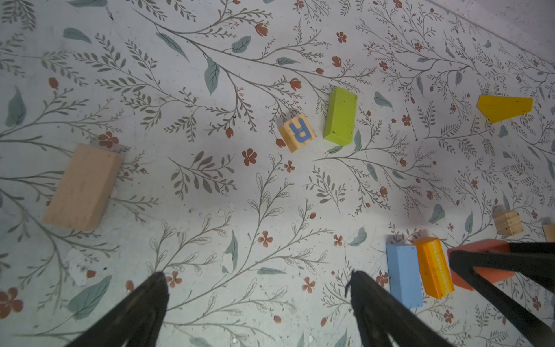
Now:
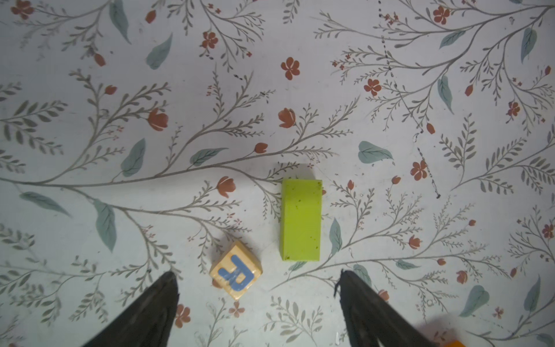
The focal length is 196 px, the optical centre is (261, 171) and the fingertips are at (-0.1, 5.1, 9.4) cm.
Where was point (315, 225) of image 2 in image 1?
[351, 120]
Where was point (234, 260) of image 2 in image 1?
[300, 121]
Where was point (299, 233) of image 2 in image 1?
[342, 120]
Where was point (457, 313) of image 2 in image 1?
[427, 219]
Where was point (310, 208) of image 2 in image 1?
[349, 108]
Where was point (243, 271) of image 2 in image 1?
[305, 130]
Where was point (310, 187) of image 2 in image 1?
[350, 96]
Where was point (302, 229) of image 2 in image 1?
[344, 119]
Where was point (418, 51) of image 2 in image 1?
[407, 59]
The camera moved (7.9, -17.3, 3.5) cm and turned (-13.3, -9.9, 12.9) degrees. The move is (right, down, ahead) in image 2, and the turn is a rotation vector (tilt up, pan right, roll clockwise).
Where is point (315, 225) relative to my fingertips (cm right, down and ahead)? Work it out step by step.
Same point in image 1: (351, 120)
Lens distortion: small
Without the rotation = (351, 120) rotated by (13.3, 9.9, -12.9) degrees = (386, 30)
Disparity in y = 30 - 225 = -195 px
Pixels from centre = 30 - 171 = -141 px
Depth = (focal length * move down - pixels from centre * move ahead) / disparity = (196 * (-17.3) - (-141) * 3.5) / (-195) = (-3390.8 - (-493.5)) / (-195) = -2897.3 / (-195) = 14.9 cm
Right of the camera: about 4.1 cm
Down from the camera: about 3.8 cm
From the fingertips = (right, down, depth) - fingertips = (4.1, 3.8, 14.9) - (-0.1, 5.1, 9.4) = (4.2, -1.3, 5.5) cm
Is that point where the fingertips would close? no
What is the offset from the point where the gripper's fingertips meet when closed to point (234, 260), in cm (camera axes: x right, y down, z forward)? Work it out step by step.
Same point in image 1: (300, 121)
Lens distortion: small
Without the rotation = (300, 121) rotated by (13.3, 9.9, -12.9) degrees = (323, 52)
Disparity in y = 52 - 260 = -208 px
Pixels from centre = 52 - 171 = -119 px
Depth = (focal length * move down - pixels from centre * move ahead) / disparity = (196 * (-17.3) - (-119) * 3.5) / (-208) = (-3390.8 - (-416.5)) / (-208) = -2974.3 / (-208) = 14.3 cm
Right of the camera: about -1.9 cm
Down from the camera: about 6.1 cm
From the fingertips = (right, down, depth) - fingertips = (-1.9, 6.1, 14.3) - (-0.1, 5.1, 9.4) = (-1.8, 1.0, 4.9) cm
Is that point where the fingertips would close? no
